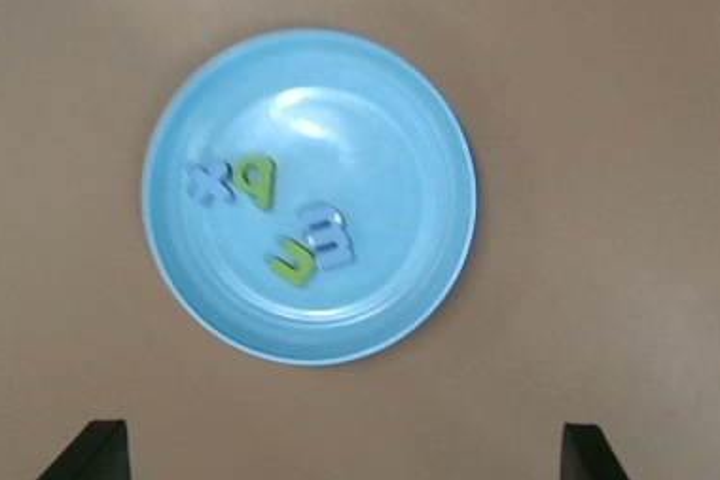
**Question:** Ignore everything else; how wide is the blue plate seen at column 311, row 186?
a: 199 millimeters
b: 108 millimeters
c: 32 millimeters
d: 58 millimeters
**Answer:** a

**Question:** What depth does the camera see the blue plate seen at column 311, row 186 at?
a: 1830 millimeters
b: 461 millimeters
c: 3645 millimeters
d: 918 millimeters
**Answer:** b

